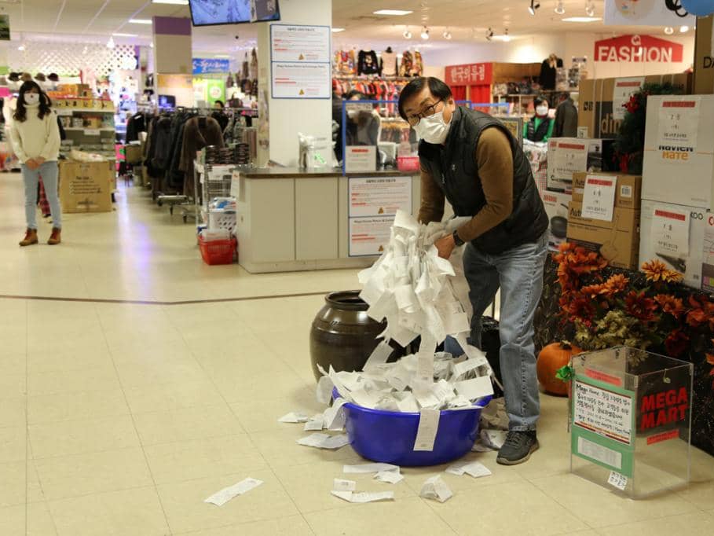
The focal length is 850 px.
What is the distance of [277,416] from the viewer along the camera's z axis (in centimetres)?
391

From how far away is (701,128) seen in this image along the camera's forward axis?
3.32 m

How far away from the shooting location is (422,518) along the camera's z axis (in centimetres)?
290

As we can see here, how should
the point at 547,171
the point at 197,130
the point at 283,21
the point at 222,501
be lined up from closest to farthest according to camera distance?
the point at 222,501, the point at 547,171, the point at 283,21, the point at 197,130

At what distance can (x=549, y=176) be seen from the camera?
441 centimetres

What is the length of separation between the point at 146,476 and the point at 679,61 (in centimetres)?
1746

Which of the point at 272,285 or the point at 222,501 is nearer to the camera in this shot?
the point at 222,501

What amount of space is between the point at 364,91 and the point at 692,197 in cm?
1041

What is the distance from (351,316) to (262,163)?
16.8 feet

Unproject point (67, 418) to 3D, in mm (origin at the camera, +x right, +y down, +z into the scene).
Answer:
(-1314, 684, 3883)

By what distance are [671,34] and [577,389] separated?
15938 millimetres

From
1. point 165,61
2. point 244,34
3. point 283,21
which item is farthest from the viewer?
point 244,34

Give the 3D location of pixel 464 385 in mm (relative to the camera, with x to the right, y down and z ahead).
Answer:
(431, 470, 3390)

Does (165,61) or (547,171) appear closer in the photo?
(547,171)

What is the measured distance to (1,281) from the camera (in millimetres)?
7041

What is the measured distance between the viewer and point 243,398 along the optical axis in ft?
13.6

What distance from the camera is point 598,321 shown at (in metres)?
3.56

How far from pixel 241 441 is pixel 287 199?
3908mm

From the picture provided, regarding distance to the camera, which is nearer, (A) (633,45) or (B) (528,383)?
(B) (528,383)

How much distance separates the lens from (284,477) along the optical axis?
3233 mm

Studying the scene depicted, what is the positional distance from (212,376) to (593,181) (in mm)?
2178

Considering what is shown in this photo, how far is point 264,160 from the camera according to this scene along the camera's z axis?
8.78 metres

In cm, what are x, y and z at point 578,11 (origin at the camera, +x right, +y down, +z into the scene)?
(378, -438, 1443)
